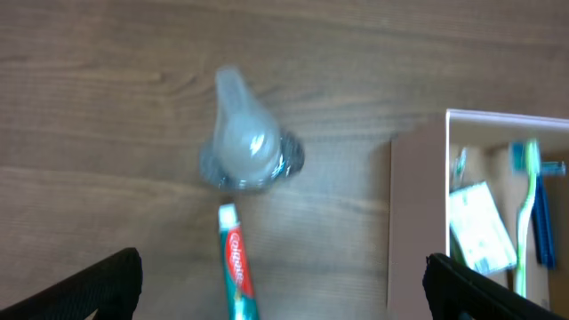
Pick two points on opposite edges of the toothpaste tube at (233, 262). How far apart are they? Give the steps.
Actual span ≈ 2.3 cm
Opposite edges: (223, 264), (246, 261)
Apparent span = √((246 − 223)² + (264 − 261)²) = 23 px
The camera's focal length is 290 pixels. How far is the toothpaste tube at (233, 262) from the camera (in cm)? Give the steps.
Distance = focal length × actual span ÷ apparent span = 290 × 2.3 ÷ 23 = 29.0 cm
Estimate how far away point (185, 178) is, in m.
0.311
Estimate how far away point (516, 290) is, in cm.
30.7
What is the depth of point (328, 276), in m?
0.306
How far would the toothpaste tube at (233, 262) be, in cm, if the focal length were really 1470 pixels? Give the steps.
Distance = focal length × actual span ÷ apparent span = 1470 × 2.3 ÷ 23 = 147.0 cm
